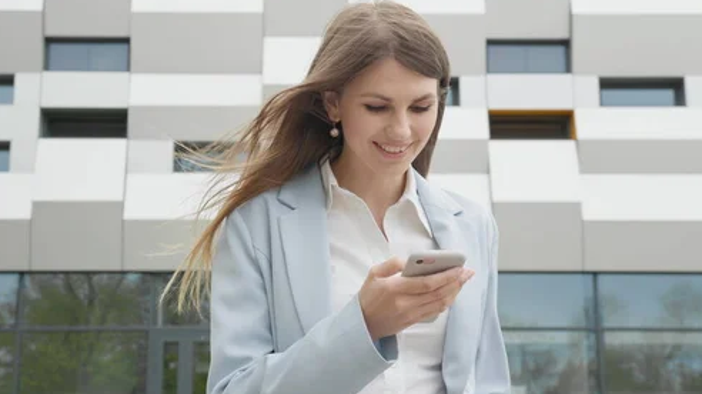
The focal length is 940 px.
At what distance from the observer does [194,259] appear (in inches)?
87.0

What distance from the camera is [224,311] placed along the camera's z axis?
184 cm

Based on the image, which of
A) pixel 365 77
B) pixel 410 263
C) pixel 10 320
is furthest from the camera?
pixel 10 320

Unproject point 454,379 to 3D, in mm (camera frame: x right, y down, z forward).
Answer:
(205, 361, 1870)

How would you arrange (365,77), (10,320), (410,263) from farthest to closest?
(10,320) > (365,77) > (410,263)

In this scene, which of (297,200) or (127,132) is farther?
(127,132)

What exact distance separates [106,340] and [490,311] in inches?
414

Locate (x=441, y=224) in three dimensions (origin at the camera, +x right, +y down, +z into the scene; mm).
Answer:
(199, 61, 2071)

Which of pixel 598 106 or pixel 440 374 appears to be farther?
pixel 598 106

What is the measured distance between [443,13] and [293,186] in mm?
10848

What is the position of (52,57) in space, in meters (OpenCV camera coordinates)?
(-4.03, -1.88, 12.60)

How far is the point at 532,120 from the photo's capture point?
504 inches

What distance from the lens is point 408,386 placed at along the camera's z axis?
6.16 feet

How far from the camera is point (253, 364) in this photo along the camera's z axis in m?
1.75

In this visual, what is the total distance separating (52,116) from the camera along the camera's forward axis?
41.2ft

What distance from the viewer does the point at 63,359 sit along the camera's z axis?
11.8 m

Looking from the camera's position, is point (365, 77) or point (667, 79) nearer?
point (365, 77)

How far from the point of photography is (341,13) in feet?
6.59

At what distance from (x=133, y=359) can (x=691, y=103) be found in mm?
7940

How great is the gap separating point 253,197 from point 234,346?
0.37m

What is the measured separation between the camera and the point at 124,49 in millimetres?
12623

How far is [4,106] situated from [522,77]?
6811 mm

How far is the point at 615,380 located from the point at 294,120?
10771 mm
